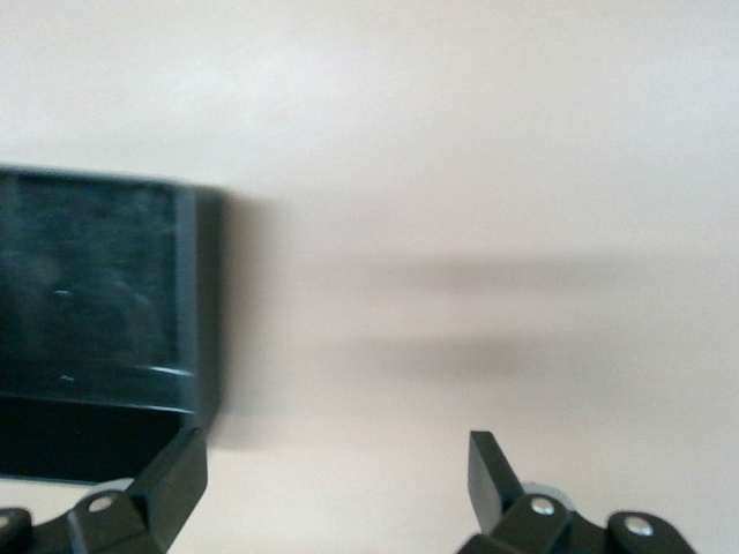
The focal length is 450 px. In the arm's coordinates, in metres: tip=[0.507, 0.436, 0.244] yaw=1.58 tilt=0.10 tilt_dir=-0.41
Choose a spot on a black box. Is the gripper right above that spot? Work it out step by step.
Black box: pixel (111, 259)
Going straight down, the gripper lands at: (368, 288)
Offset right in the picture ~ -0.231 m
Offset up in the picture ~ 0.031 m
Picture right, in the arm's axes = (cos(yaw), sin(yaw)) = (cos(1.58), sin(1.58)) = (-0.009, 1.000)
Picture up, in the arm's axes = (-sin(yaw), cos(yaw)) = (-1.000, -0.009)
Move = offset right * picture right + offset up * picture up = -0.231 * (-0.009, 1.000) + 0.031 * (-1.000, -0.009) = (-0.029, -0.231) m
Goal = tip + move = (0.507, 0.436) + (-0.029, -0.231) = (0.478, 0.205) m
Length of the move = sqrt((-0.029)**2 + (-0.231)**2) = 0.233 m
Lined up (within 0.02 m)? 0.233 >= 0.02, so no
